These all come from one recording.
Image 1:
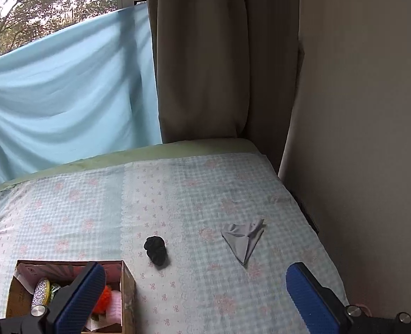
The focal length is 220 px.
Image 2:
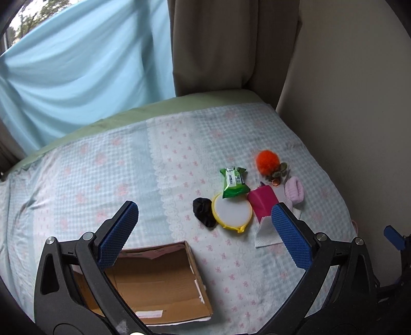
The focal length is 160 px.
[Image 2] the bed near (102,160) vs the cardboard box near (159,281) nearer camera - The cardboard box.
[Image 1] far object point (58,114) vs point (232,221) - Point (58,114).
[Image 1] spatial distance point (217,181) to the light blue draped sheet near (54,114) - 90 centimeters.
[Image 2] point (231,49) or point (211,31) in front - Point (211,31).
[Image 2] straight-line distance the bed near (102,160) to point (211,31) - 63 centimeters.
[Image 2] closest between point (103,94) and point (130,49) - Point (130,49).
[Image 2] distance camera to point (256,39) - 54 centimeters.
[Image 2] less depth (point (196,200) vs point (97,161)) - Point (196,200).
